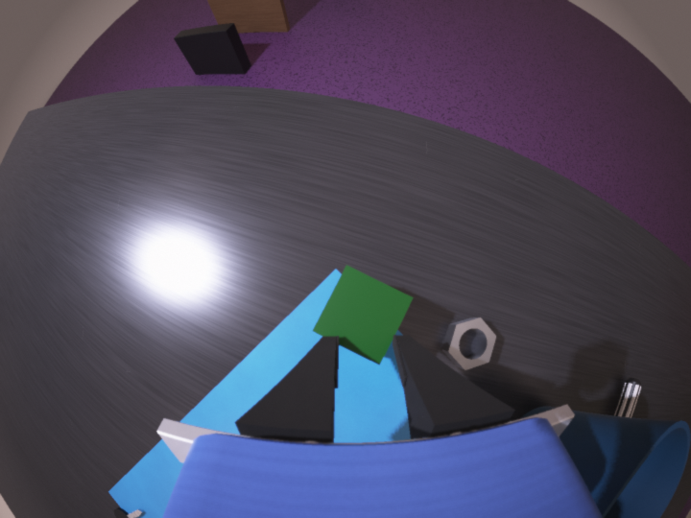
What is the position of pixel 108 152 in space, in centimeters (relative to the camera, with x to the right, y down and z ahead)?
(-24.5, -11.1, 19.5)

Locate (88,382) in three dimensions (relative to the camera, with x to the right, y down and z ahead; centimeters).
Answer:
(-22.2, 10.6, 14.6)

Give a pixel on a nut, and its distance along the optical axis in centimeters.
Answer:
(481,346), 13.7 centimeters

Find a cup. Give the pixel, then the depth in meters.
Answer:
(591, 435), 0.069 meters

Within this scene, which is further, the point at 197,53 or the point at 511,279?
the point at 197,53

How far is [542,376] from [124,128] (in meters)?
0.425

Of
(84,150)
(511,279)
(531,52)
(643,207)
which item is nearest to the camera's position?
(511,279)

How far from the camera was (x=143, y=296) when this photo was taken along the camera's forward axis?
0.524 ft

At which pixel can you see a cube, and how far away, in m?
(363, 315), 0.118 m

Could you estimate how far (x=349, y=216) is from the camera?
164 mm

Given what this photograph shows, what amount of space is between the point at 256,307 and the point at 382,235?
85 mm

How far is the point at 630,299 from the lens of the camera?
0.456 feet

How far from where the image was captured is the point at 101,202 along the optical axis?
18.1cm

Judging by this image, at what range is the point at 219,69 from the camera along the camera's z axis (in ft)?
3.766

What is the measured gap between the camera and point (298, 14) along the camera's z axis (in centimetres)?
129.9

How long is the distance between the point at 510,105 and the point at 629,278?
1342 millimetres

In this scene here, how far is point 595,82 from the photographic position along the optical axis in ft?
3.682

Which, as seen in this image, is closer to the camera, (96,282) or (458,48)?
(96,282)

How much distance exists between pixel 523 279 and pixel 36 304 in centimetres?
46.3

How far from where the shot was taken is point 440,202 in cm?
16.3
